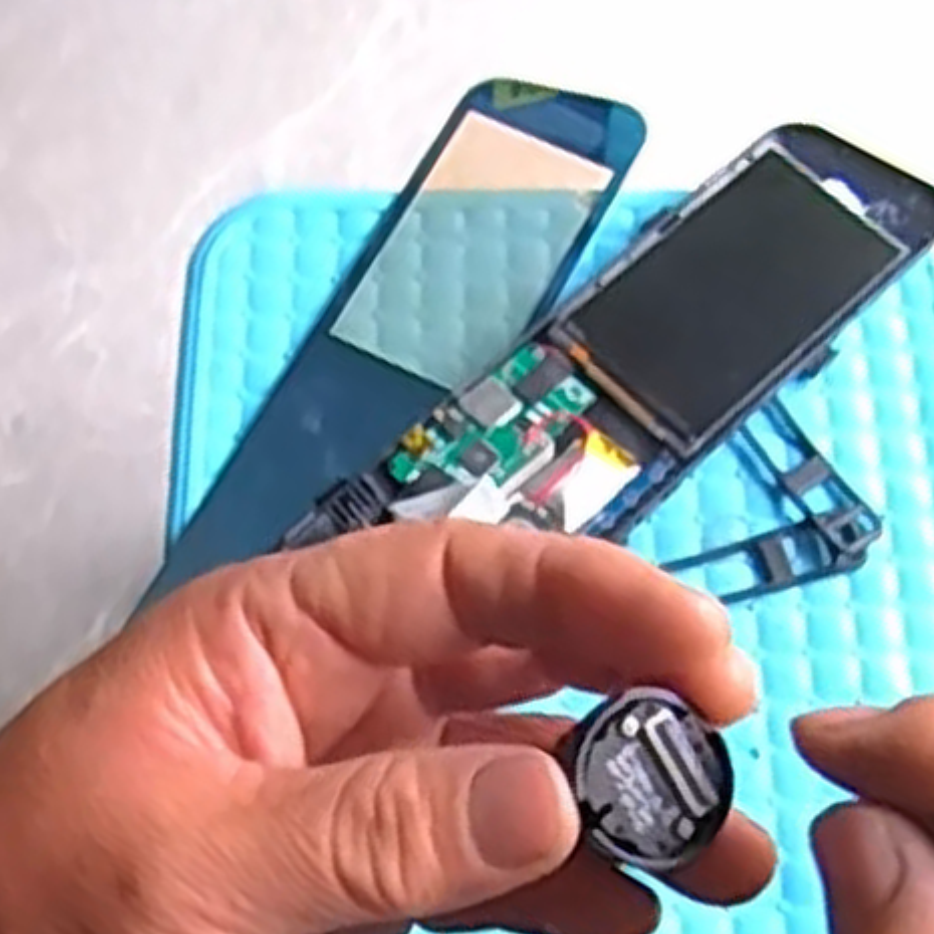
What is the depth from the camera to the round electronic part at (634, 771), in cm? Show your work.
Opposite edges: (650, 687), (650, 875)
Real size across the view: about 2.9 cm
Size in the image = 875 - 687 = 188 px
Focal length: about 1500 px
Distance from the camera = focal length * real size / size in the image = 1500 * 2.9 / 188 = 23.1 cm
